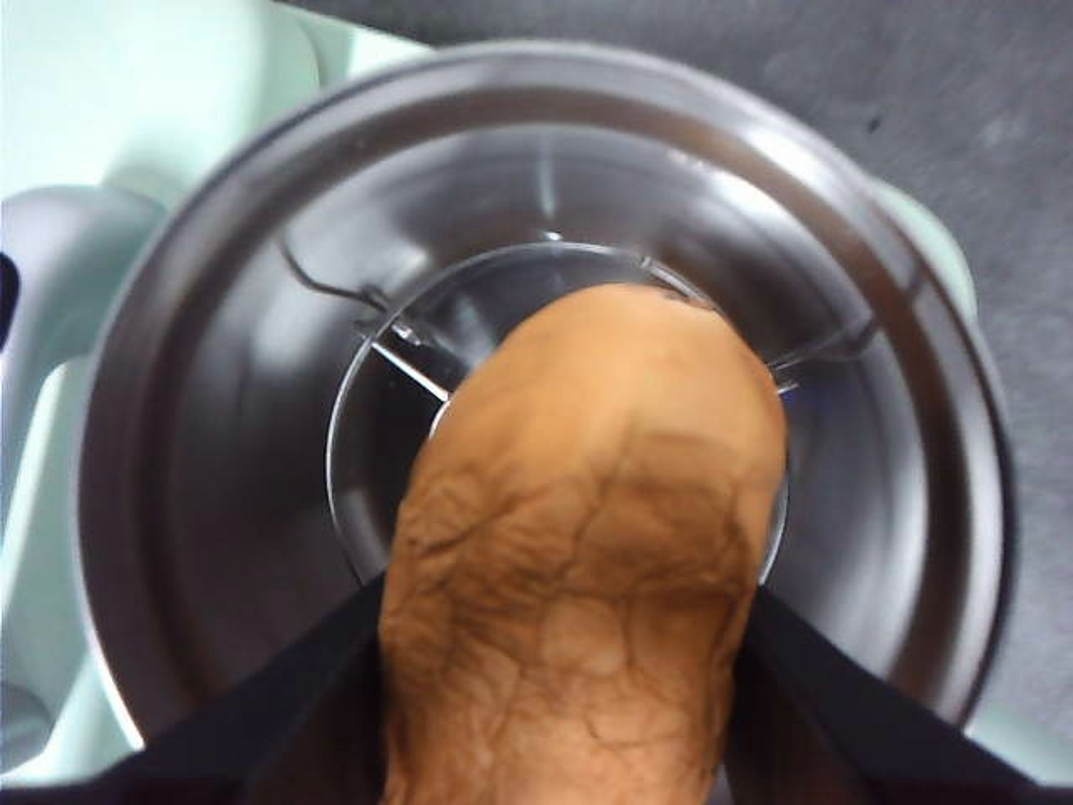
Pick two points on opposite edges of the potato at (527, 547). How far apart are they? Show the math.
Real span ~ 4.5 cm
Edges: (397, 519), (754, 598)
Span in pixels = sqrt((754 - 397)**2 + (598 - 519)**2) = 366 px
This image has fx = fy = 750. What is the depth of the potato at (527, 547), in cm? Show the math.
Distance = focal length * real span / span in pixels = 750 * 4.5 / 366 = 9.2 cm
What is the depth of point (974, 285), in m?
0.243
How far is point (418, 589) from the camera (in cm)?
8.9
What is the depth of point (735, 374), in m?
0.092
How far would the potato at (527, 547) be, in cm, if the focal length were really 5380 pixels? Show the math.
Distance = focal length * real span / span in pixels = 5380 * 4.5 / 366 = 66.1 cm
